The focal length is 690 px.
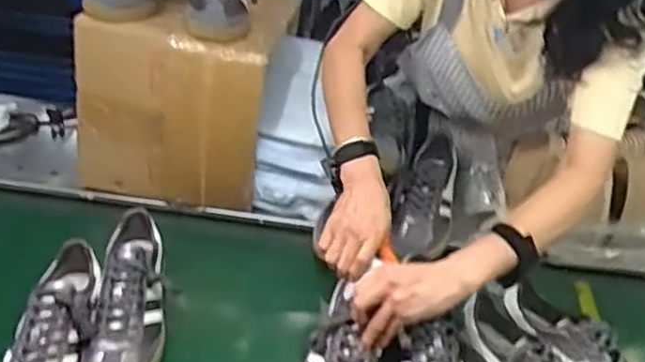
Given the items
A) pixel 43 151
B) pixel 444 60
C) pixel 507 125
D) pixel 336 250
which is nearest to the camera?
pixel 336 250

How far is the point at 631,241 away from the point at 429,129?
0.36m

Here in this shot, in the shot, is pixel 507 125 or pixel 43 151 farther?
pixel 43 151

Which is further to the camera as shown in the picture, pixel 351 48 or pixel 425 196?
pixel 425 196

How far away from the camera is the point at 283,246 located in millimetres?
1128

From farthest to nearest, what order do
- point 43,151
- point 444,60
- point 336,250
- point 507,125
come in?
point 43,151
point 507,125
point 444,60
point 336,250

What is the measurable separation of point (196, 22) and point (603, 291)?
0.76 meters

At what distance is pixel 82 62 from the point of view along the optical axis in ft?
3.19

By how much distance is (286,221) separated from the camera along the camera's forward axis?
43.32 inches

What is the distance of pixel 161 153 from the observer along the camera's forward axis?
1037 mm

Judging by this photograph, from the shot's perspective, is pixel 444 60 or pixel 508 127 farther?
pixel 508 127

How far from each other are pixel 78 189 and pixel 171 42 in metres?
0.31

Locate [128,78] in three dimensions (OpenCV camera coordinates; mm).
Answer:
(-271, -143, 965)

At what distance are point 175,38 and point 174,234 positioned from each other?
0.34 meters

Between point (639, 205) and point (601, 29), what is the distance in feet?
1.09

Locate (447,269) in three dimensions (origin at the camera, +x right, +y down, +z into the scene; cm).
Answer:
(14.6, 10.3, 81.2)

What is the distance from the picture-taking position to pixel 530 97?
37.90 inches

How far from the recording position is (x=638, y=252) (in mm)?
1065

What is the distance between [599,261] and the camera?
1074 mm

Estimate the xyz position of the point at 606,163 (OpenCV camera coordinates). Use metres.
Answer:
(0.359, -0.022, 0.870)

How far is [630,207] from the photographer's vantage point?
1.04m

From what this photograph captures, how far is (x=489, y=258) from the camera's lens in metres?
0.81

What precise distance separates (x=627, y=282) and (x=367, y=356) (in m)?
0.52
